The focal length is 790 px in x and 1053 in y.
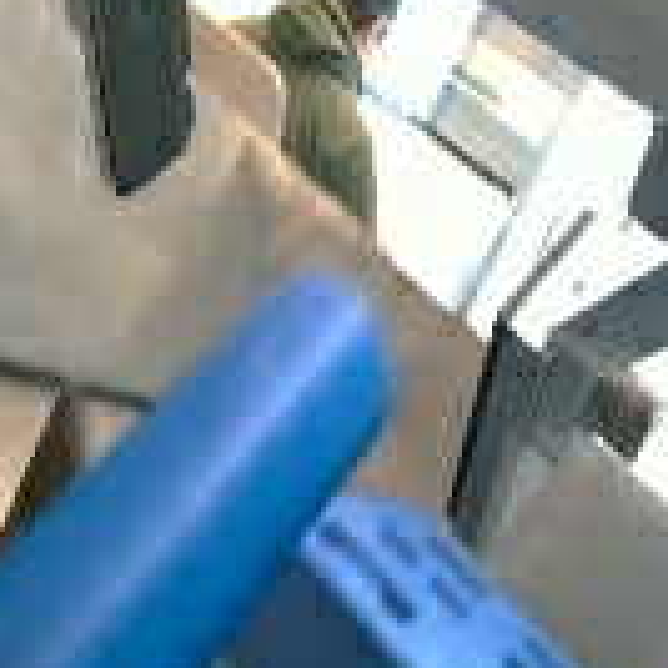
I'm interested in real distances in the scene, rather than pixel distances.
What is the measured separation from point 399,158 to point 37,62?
2687 mm

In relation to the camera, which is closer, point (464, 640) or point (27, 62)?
point (464, 640)

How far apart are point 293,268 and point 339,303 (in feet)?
1.573

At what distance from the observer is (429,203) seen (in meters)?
2.988

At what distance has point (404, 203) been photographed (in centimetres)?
302.1

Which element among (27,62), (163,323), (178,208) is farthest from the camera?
(178,208)

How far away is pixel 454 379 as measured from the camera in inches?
24.13

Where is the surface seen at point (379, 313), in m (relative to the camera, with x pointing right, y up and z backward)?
(0.035, 0.011, -0.642)

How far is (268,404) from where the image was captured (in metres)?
0.166

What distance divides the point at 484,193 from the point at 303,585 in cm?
270.4

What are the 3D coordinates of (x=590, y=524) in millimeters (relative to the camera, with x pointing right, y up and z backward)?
(180, -102, -561)

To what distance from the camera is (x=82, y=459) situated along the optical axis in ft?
0.618

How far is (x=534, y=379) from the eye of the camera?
0.113 m

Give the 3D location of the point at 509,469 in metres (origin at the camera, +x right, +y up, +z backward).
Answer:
(0.027, -0.016, -0.123)

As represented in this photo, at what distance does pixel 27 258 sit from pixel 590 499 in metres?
0.396

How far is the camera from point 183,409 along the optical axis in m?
0.161

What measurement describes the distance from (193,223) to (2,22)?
7.33 inches

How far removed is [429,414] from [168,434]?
0.469 m

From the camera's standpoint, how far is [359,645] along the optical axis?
29.4 centimetres

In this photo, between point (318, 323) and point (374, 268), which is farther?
point (374, 268)

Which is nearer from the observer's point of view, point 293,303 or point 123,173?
point 123,173

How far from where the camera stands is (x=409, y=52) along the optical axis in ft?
11.408

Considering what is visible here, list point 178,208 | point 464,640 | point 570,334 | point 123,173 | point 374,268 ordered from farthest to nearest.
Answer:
point 374,268, point 178,208, point 464,640, point 123,173, point 570,334
